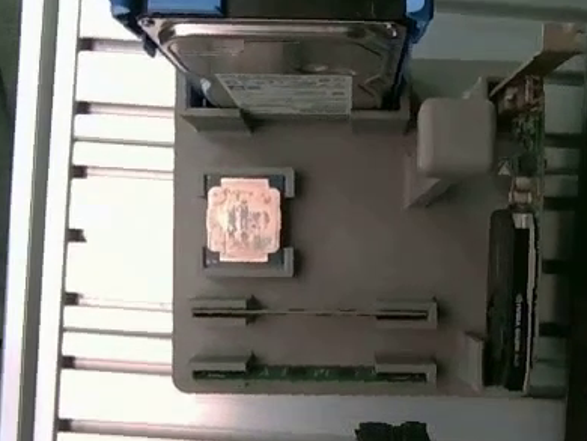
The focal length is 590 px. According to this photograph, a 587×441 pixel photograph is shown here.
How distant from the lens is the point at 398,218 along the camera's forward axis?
35.5 cm

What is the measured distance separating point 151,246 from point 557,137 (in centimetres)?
26.4

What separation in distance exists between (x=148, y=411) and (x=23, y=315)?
0.321 feet

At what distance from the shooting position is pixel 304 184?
362 mm

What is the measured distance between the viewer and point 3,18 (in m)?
1.27

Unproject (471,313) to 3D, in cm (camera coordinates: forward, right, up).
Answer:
(34.5, 10.7, -5.6)

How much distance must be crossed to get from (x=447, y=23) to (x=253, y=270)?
194 millimetres

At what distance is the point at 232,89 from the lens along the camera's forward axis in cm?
29.7

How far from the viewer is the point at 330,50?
0.24m

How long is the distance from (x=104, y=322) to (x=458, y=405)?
227 millimetres

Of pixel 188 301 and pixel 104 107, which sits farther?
pixel 104 107

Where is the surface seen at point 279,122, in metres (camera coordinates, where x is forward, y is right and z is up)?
(0.366, -0.008, 0.059)

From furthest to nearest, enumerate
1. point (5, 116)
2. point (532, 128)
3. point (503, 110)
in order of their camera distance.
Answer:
point (5, 116) > point (503, 110) > point (532, 128)

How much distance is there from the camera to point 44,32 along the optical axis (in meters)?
0.40

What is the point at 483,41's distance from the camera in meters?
0.36

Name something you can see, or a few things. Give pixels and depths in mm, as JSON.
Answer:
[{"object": "grey holder", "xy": [351, 231], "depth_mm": 358}, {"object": "CPU chip", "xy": [246, 217], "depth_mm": 352}, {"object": "ram", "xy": [312, 374], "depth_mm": 341}, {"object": "hard drive", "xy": [282, 50], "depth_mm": 241}]

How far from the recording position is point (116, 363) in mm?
382

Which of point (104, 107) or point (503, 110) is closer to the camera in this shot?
point (503, 110)
